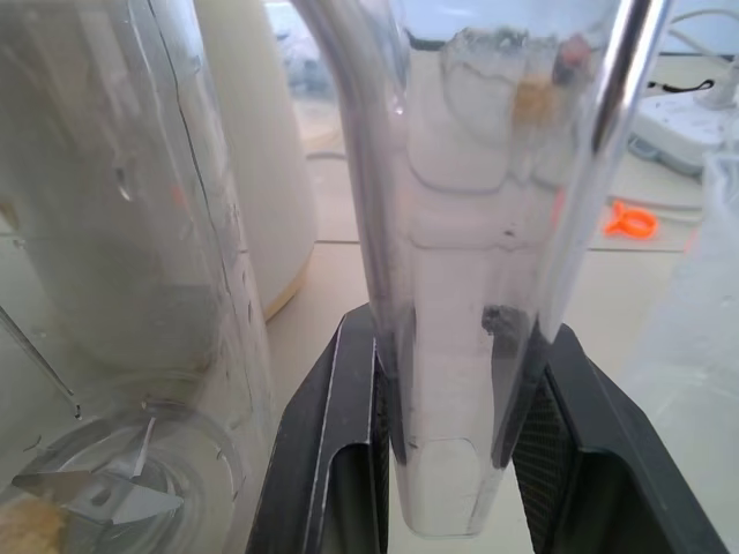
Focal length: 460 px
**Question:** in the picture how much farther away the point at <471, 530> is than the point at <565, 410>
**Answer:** 0.036 m behind.

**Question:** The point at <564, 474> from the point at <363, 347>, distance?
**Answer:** approx 0.033 m

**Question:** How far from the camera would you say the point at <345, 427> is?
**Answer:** It's about 0.061 m away.

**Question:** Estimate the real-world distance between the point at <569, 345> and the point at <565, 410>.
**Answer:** About 0.013 m.

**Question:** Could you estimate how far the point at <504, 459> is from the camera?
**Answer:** Estimated at 0.080 m.

